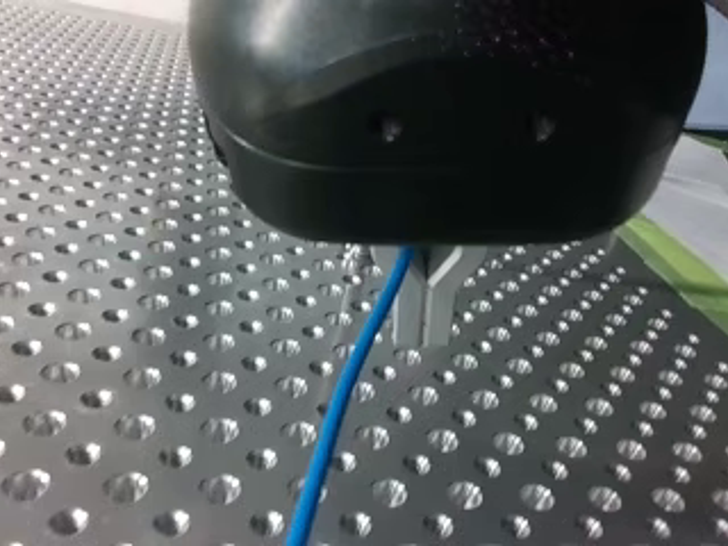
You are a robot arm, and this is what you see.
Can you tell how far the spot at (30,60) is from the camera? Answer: Judging by eye, the spot at (30,60) is 436 mm from the camera.
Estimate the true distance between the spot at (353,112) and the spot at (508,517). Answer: The Euclidean distance from the spot at (353,112) to the spot at (508,517) measures 124 mm.
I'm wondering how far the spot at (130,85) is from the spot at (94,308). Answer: The real-world distance between the spot at (94,308) and the spot at (130,85) is approximately 268 mm.
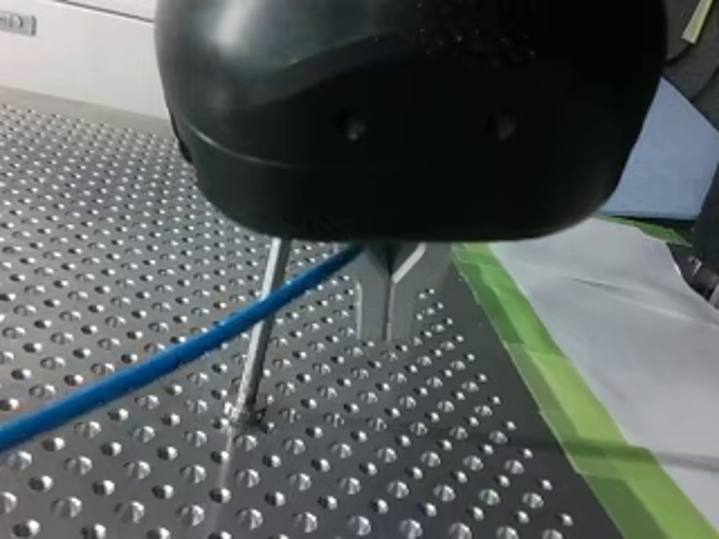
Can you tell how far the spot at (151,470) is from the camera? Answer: Judging by eye, the spot at (151,470) is 242 mm from the camera.
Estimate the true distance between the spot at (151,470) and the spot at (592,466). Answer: The Euclidean distance from the spot at (151,470) to the spot at (592,466) measures 199 mm.
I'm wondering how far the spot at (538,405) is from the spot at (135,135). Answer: The real-world distance between the spot at (135,135) and the spot at (538,405) is approximately 420 mm.
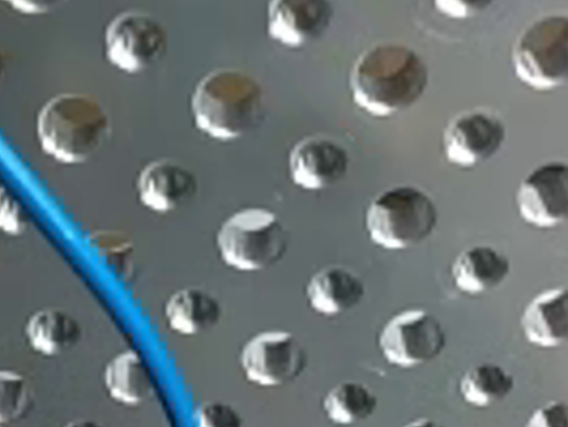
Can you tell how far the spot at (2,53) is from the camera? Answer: Judging by eye, the spot at (2,53) is 159 mm from the camera.
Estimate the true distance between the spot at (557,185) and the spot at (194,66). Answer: The Euclidean distance from the spot at (557,185) to the spot at (194,66) measures 52 mm.
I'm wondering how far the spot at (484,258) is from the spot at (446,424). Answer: The real-world distance between the spot at (446,424) and the spot at (484,258) is approximately 28 mm.
